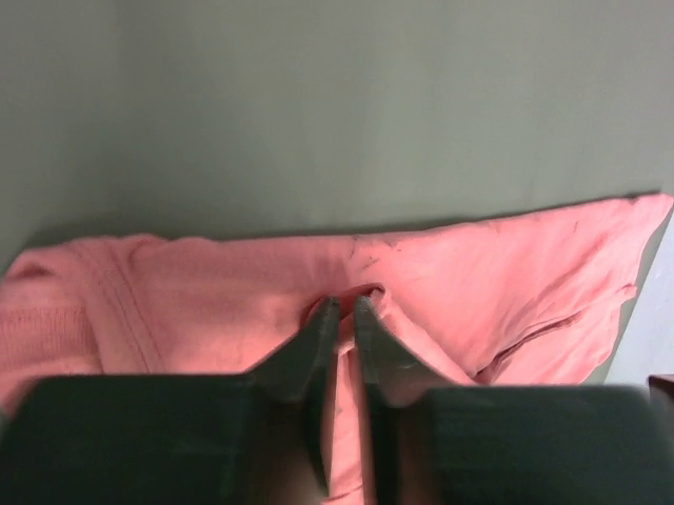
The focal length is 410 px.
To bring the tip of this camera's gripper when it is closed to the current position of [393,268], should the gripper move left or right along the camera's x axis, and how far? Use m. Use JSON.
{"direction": "right", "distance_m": 0.023}

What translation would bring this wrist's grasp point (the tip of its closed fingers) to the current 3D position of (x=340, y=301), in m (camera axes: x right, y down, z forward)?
(-0.002, 0.001, 0.027)

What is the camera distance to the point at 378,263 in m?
0.19

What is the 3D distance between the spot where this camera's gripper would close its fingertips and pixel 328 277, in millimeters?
23

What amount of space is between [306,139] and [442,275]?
0.12 metres

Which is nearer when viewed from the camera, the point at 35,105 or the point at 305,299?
the point at 35,105

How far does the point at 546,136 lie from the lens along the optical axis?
0.868ft

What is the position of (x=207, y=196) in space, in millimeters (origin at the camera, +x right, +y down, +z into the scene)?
(-43, -18, 131)

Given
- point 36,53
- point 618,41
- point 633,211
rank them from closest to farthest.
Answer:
1. point 36,53
2. point 618,41
3. point 633,211

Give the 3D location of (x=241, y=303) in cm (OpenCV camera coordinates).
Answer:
(-3.6, 1.8, 14.6)

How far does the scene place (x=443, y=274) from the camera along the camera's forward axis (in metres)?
0.23

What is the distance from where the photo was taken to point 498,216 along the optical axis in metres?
0.26

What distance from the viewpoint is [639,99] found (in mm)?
351

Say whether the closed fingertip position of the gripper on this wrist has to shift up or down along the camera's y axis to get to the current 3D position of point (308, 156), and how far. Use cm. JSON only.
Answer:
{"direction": "up", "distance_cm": 5.5}

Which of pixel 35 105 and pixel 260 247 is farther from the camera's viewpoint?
pixel 260 247

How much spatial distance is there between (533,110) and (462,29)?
0.09 m

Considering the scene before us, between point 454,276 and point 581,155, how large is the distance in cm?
16.8

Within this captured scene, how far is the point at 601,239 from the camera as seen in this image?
0.39 meters

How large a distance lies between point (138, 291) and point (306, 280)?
0.06 meters

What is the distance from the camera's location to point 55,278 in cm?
10.6

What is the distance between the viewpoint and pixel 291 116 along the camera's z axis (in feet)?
0.46

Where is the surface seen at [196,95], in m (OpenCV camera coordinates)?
(-0.042, -0.046, 0.118)

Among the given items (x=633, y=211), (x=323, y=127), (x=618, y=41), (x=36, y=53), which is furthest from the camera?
(x=633, y=211)

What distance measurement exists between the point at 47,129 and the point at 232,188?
0.170 ft

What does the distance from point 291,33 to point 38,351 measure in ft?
0.39

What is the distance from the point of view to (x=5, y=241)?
101mm

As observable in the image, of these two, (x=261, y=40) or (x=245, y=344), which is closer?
(x=261, y=40)
